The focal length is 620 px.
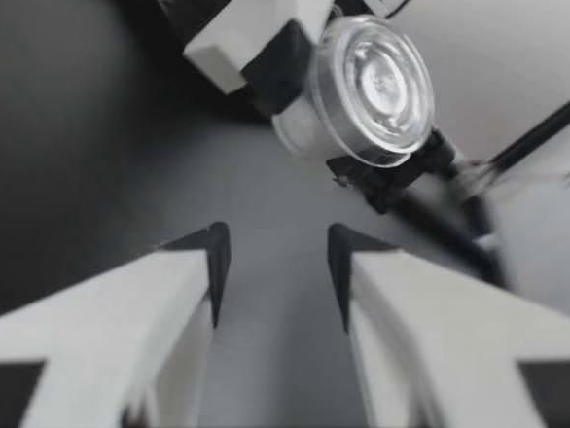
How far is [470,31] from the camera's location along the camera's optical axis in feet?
2.547

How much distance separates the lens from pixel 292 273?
0.484 meters

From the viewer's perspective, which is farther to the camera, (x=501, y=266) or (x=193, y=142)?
(x=501, y=266)

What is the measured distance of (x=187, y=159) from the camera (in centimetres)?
47.5

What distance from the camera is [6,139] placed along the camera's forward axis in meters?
0.368

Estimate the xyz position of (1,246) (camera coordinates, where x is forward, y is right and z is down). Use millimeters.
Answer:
(328, -151, 17)

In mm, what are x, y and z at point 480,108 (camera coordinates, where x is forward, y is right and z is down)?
(794, 250, -135)

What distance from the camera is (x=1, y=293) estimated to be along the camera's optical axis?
0.313m

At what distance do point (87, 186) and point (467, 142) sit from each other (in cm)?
56.1

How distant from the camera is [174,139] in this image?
18.81 inches

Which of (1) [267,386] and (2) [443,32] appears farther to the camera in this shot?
(2) [443,32]

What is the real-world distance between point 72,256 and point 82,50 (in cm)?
18.3

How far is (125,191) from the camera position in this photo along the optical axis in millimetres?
410

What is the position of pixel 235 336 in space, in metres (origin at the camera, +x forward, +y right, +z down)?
(0.405, -0.032, 0.080)

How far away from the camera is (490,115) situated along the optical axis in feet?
2.598

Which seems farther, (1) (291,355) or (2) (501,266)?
(2) (501,266)

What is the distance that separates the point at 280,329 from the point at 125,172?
0.501 feet

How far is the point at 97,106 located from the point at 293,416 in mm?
251

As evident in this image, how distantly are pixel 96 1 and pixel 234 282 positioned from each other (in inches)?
10.31

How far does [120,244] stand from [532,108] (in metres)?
0.582

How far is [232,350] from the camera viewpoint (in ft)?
1.300
